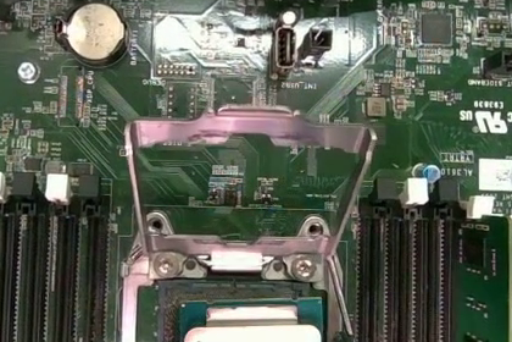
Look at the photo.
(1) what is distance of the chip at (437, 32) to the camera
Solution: It's about 0.177m away.
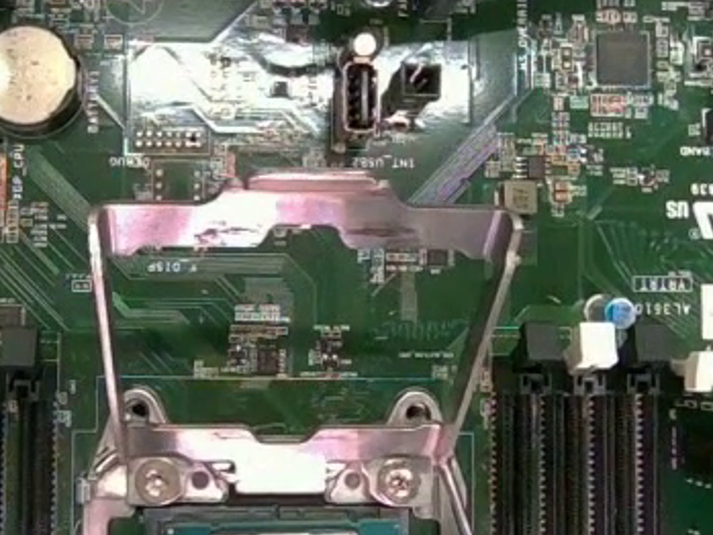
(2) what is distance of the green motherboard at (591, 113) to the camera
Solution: It's about 0.169m away.
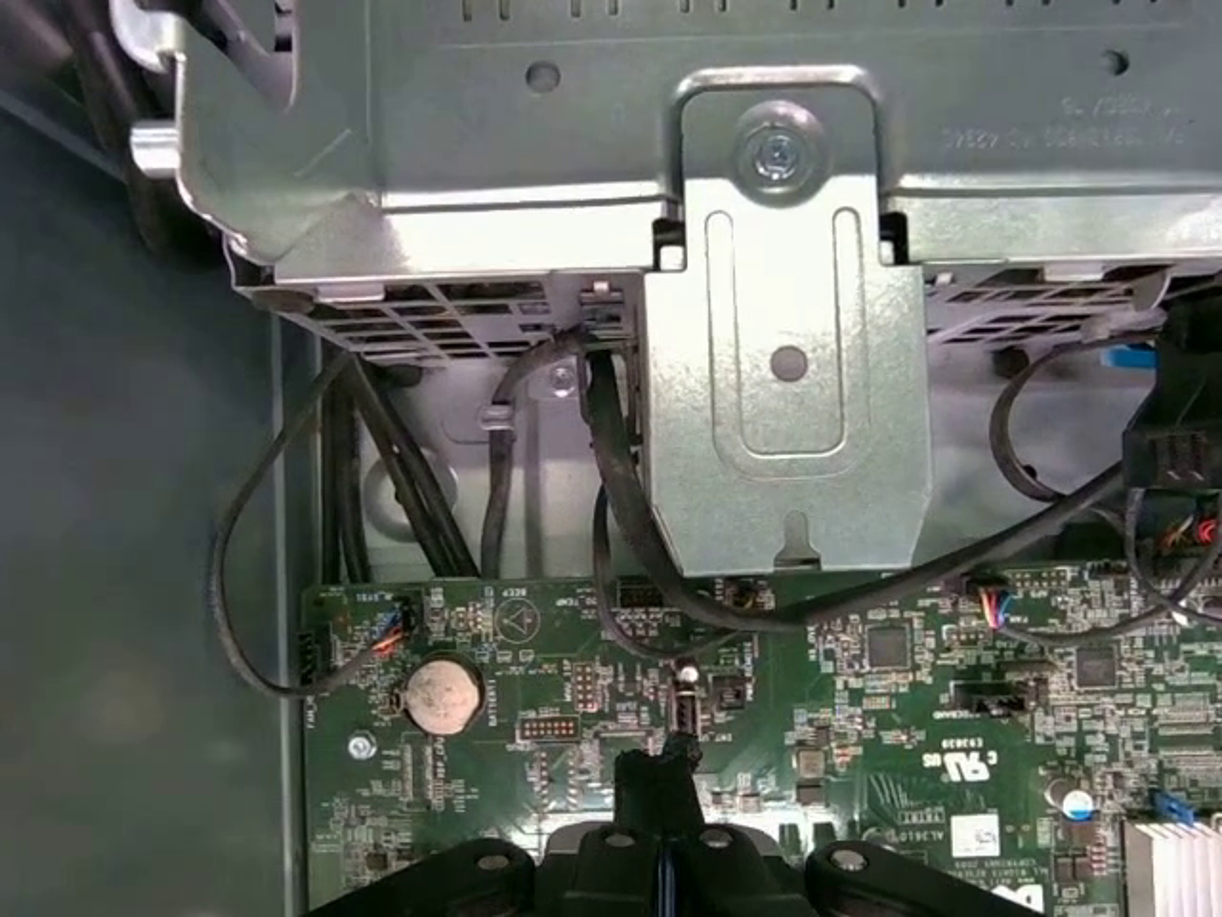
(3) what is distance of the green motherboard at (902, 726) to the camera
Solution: It's about 0.211m away.
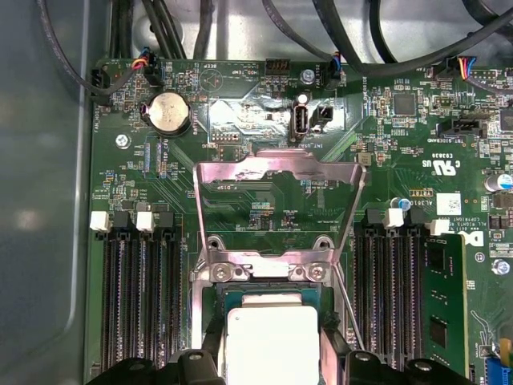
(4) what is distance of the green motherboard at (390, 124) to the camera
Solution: It's about 0.167m away.
